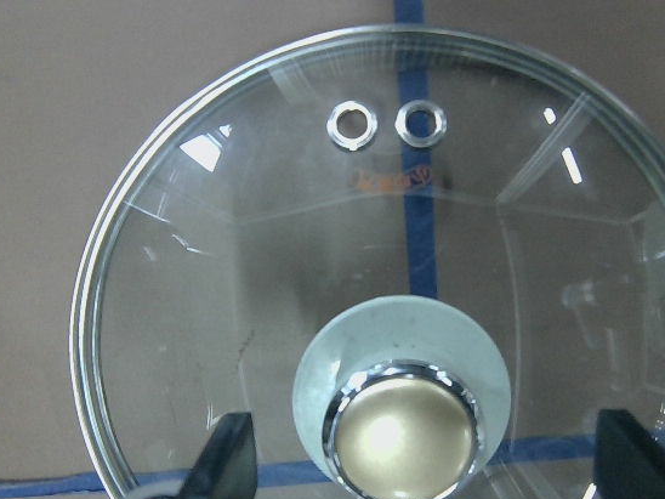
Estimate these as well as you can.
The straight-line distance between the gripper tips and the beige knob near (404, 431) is 14 millimeters.
